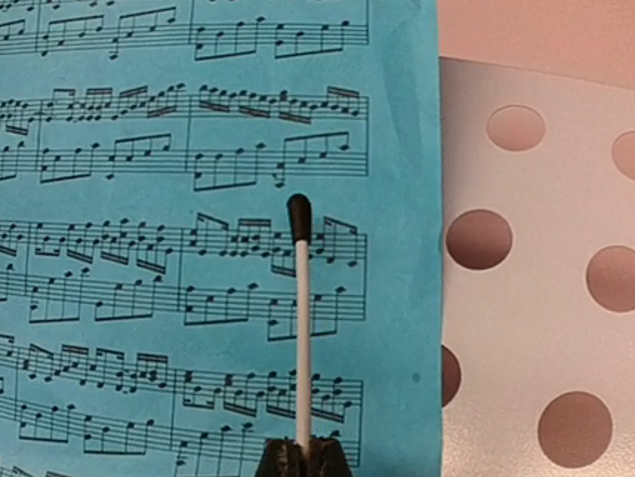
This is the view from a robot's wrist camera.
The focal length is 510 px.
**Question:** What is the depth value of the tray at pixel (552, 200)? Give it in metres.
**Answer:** 0.141 metres

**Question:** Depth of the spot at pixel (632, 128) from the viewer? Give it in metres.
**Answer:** 0.143 metres

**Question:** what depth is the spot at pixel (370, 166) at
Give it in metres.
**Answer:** 0.136 metres

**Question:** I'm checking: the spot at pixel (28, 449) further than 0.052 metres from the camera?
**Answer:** Yes

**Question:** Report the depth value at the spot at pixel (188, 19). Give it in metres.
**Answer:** 0.133 metres

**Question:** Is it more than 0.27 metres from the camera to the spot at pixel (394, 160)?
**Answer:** No

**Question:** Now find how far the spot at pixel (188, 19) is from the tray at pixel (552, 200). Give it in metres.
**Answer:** 0.119 metres

